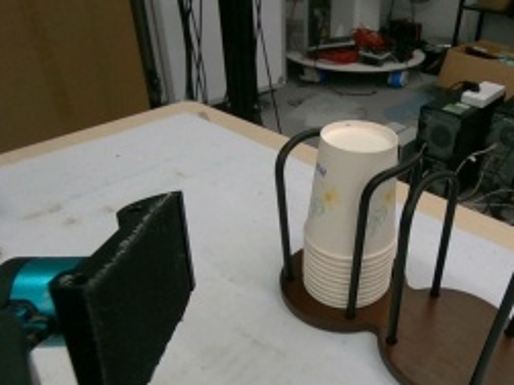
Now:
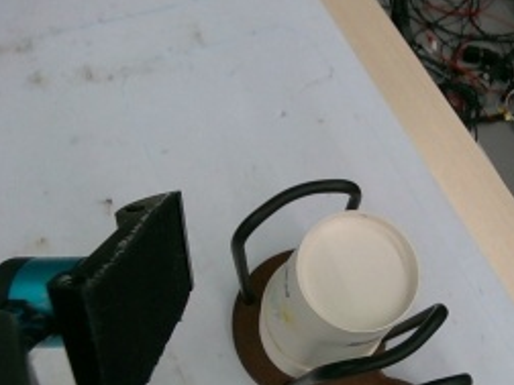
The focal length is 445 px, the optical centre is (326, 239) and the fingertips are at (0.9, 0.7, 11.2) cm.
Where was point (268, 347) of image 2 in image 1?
[319, 296]
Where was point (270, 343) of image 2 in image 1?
[319, 291]
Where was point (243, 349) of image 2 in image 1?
[302, 311]
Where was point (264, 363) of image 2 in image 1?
[322, 310]
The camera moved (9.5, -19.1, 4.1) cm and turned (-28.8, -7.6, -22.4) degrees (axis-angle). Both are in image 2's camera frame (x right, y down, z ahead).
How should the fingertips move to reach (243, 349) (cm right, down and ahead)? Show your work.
In image 1: (302, 311)
Lens distortion: small
Corrected for the turn = (302, 311) rotated by (28.8, 7.6, 22.4) degrees = (380, 83)
Disparity in y = 83 - 349 = -266 px
Pixels from centre = 83 - 239 = -156 px
Depth = (focal length * move down - pixels from centre * move ahead) / disparity = (445 * (-19.1) - (-156) * 4.1) / (-266) = (-8499.5 - (-639.6)) / (-266) = -7859.9 / (-266) = 29.5 cm
Right of the camera = (x - centre x) * depth / focal length = (243 - 326) * 29.5 / 445 = -5.5 cm
Down from the camera = (y - centre y) * depth / focal length = (349 - 239) * 29.5 / 445 = 7.3 cm
Offset = (right, down, depth) - fingertips = (-5.5, 7.3, 29.5) - (0.9, 0.7, 11.2) = (-6.4, 6.6, 18.3) cm
Would the fingertips close on that exact spot? no
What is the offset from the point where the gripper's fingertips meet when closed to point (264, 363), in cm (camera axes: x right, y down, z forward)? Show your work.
In image 1: (322, 310)
Lens distortion: small
Corrected for the turn = (322, 310) rotated by (28.8, 7.6, 22.4) degrees = (400, 90)
Disparity in y = 90 - 363 = -273 px
Pixels from centre = 90 - 239 = -149 px
Depth = (focal length * move down - pixels from centre * move ahead) / disparity = (445 * (-19.1) - (-149) * 4.1) / (-273) = (-8499.5 - (-610.9)) / (-273) = -7888.6 / (-273) = 28.9 cm
Right of the camera = (x - centre x) * depth / focal length = (264 - 326) * 28.9 / 445 = -4.0 cm
Down from the camera = (y - centre y) * depth / focal length = (363 - 239) * 28.9 / 445 = 8.1 cm
Offset = (right, down, depth) - fingertips = (-4.0, 8.1, 28.9) - (0.9, 0.7, 11.2) = (-4.9, 7.4, 17.7) cm
Would the fingertips close on that exact spot? no
